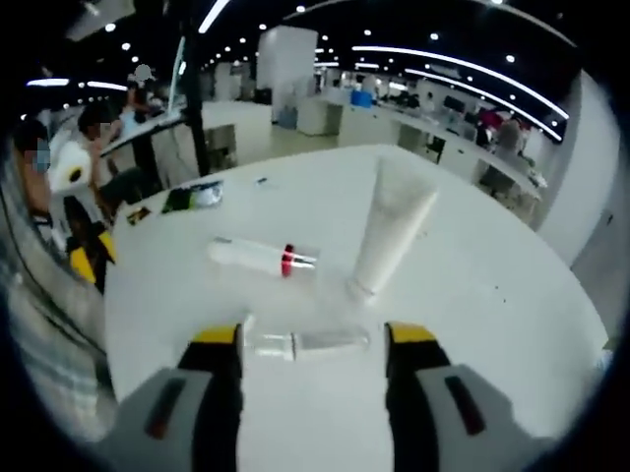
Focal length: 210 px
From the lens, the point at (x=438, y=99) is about 350.8 cm away.
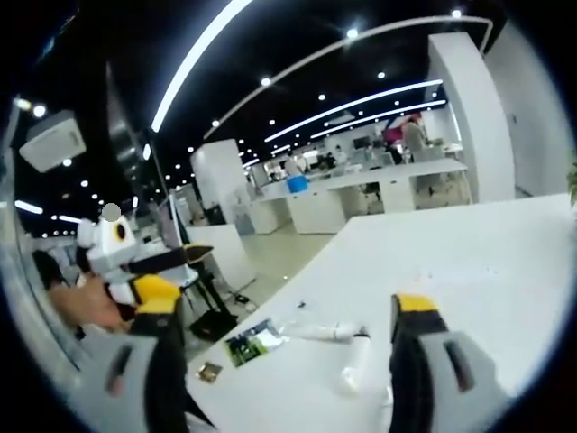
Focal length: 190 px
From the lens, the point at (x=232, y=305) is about 172.0 cm away.
